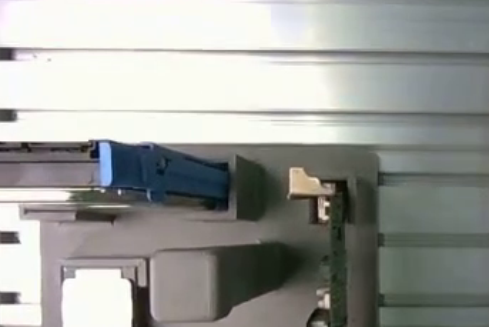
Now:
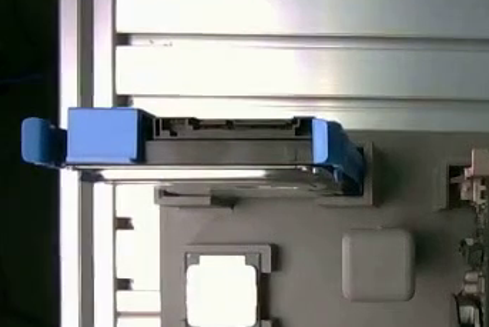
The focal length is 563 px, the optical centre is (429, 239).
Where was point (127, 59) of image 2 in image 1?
[7, 73]
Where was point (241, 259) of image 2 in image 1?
[117, 272]
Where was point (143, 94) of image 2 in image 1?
[26, 109]
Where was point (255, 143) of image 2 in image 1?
[50, 166]
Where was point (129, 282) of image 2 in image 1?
[15, 295]
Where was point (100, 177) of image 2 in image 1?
out of view
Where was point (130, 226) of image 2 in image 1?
[16, 240]
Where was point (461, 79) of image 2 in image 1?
[339, 92]
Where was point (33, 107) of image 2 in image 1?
out of view
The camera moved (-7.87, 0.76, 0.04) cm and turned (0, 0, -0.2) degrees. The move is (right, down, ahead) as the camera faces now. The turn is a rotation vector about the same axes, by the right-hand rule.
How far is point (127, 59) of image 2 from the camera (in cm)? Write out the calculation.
Same point in image 1: (7, 73)
Lens distortion: too large to triangulate
Estimated depth ≈ 36.4 cm
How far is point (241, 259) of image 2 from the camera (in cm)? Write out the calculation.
Same point in image 1: (117, 272)
Lens distortion: small
With the camera's turn undone = (117, 272) rotated by (0, 0, 0.2) degrees = (117, 271)
Parallax in x = 117 - 241 = -124 px
Pixels from centre = 117 - 429 = -312 px
Depth = (focal length × move right - pixels from centre × move ahead) / parallax = (563 × (-7.87) - (-312) × 0.04) / (-124) = (-4430.81 - (-12.48)) / (-124) = -4418.33 / (-124) = 35.6 cm
